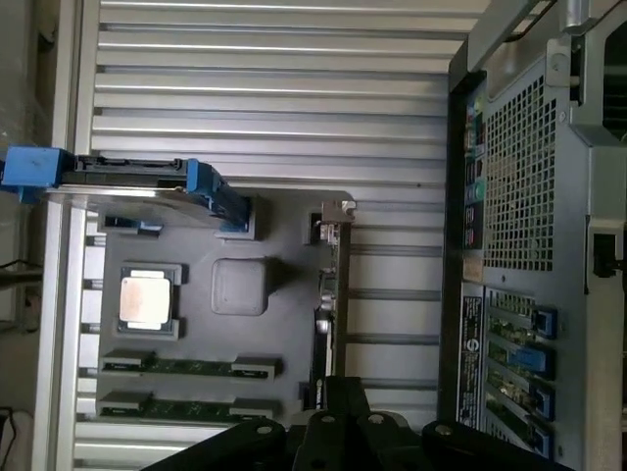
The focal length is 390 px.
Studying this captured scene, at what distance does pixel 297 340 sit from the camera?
339 millimetres

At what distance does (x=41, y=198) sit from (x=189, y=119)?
16.5 centimetres

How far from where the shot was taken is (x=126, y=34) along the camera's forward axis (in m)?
0.360

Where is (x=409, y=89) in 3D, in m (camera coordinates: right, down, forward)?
(0.089, -0.138, 0.354)

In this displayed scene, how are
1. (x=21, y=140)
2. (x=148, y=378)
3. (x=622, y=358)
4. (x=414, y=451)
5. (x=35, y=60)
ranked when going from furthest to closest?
(x=35, y=60)
(x=21, y=140)
(x=148, y=378)
(x=622, y=358)
(x=414, y=451)

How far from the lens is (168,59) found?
35.8cm

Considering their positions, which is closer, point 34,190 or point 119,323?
point 34,190

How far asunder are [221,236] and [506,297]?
225 millimetres

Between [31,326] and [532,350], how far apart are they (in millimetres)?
1396

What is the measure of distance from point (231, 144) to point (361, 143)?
12.0 cm

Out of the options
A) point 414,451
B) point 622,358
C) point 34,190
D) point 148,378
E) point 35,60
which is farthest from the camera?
point 35,60

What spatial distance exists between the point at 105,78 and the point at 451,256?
35.6 centimetres

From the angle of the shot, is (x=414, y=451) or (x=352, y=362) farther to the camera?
(x=352, y=362)

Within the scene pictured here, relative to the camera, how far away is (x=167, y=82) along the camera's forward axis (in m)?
0.358

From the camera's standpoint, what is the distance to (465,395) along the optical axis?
1.055 ft

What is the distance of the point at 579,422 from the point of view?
0.572 ft

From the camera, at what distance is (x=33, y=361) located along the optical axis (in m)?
1.195

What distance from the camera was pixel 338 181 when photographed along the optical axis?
35.2 centimetres

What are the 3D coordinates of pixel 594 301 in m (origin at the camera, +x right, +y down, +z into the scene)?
(0.128, 0.028, 0.173)

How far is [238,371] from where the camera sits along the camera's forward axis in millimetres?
316

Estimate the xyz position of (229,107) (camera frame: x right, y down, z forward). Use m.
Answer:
(-0.077, -0.123, 0.356)

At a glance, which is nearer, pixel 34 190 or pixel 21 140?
pixel 34 190

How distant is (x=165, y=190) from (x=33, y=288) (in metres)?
1.275
